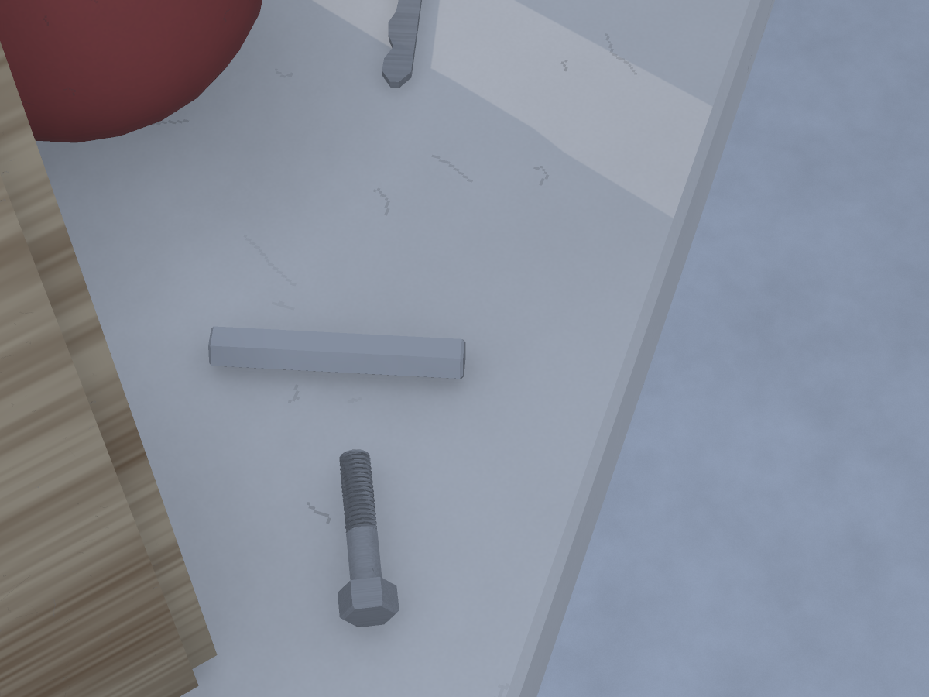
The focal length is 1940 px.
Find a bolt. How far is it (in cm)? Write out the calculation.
Location: (366, 578)
Edges: (353, 450), (370, 625)
Size in pixels = √((370 − 353)² + (625 − 450)²) = 176 px
Actual size ≈ 3.4 cm
Depth = focal length × actual size / size in pixels = 1940 × 3.4 / 176 = 37.5 cm
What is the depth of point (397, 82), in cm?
41.6
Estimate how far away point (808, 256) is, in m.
1.507
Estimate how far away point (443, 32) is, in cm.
42.6
